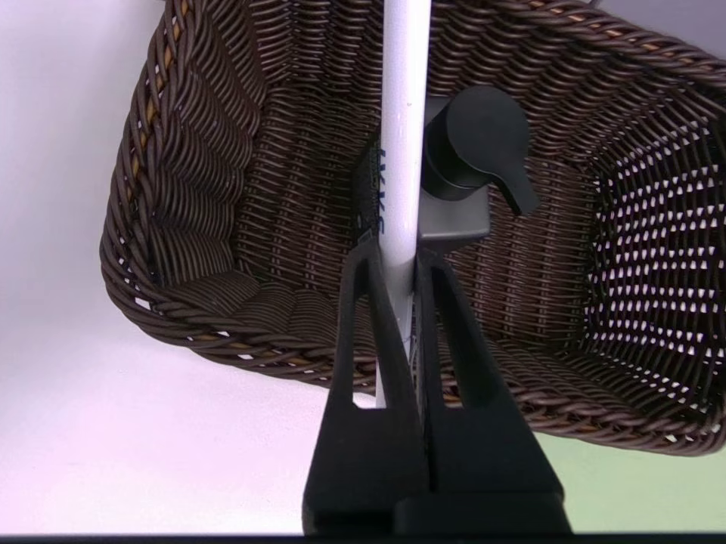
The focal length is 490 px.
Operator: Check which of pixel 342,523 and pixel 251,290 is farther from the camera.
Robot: pixel 251,290
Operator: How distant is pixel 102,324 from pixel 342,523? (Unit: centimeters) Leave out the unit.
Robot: 25.3
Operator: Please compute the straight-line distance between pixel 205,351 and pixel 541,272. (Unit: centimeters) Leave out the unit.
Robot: 22.5
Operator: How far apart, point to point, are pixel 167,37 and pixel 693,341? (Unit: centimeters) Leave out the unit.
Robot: 28.8
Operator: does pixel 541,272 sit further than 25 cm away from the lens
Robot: Yep
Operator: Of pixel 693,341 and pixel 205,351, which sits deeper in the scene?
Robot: pixel 693,341
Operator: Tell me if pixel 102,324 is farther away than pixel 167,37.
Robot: Yep
